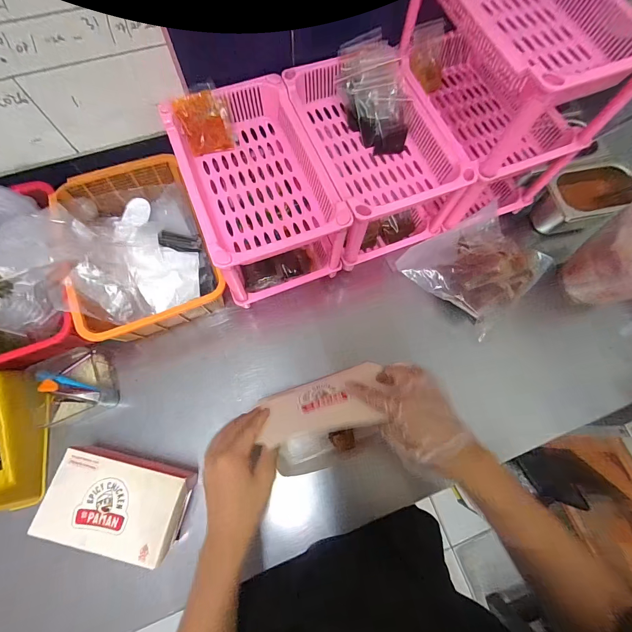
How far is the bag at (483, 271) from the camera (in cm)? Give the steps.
Endpoints: (496, 203), (416, 285)
Physical size: about 21.0 cm
Size in the image = sqrt((496 - 416)^2 + (285 - 203)^2) = 115 px
Focal length: about 320 px
Depth = focal length * physical size / size in the image = 320 * 21.0 / 115 = 58.4 cm
